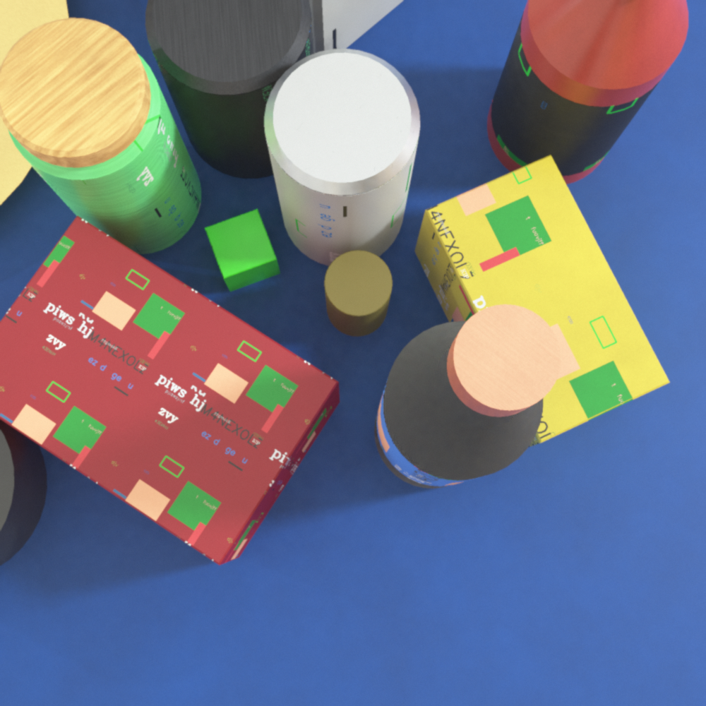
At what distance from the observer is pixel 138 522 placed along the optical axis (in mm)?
472

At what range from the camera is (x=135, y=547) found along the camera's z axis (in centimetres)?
47.0

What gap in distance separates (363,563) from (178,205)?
205mm

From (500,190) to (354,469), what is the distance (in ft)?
0.527

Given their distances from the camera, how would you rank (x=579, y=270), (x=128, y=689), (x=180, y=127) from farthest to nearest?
1. (x=180, y=127)
2. (x=128, y=689)
3. (x=579, y=270)

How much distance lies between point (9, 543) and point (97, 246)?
0.153 meters

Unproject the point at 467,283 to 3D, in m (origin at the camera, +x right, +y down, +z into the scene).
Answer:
(0.053, -0.032, 0.423)

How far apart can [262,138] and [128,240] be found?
3.41 inches

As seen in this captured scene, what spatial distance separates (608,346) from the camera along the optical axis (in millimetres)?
419

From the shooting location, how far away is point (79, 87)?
367mm

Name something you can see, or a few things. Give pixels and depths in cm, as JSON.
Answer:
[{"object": "can", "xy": [227, 71], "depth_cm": 39.8}]

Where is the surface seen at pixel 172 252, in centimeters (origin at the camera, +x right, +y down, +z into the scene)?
(-9.8, -5.5, 49.7)

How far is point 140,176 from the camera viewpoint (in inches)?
15.74

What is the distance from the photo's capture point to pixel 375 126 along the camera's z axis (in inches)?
15.01

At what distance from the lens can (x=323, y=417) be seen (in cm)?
44.6

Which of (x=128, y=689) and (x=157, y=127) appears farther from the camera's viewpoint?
(x=128, y=689)

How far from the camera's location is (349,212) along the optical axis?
403mm

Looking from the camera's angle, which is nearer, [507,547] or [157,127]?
[157,127]
